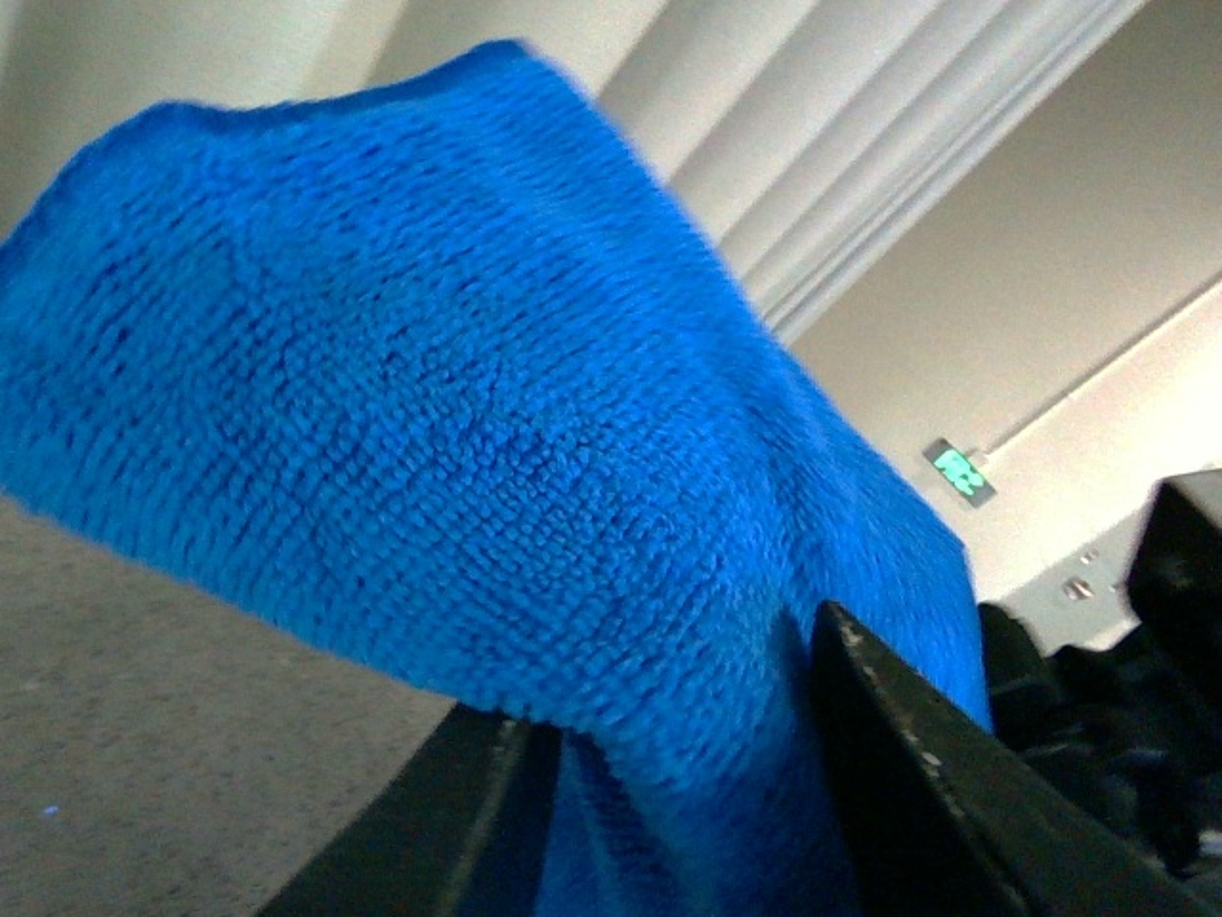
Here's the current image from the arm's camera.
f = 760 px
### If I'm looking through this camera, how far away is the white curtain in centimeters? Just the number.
69.1

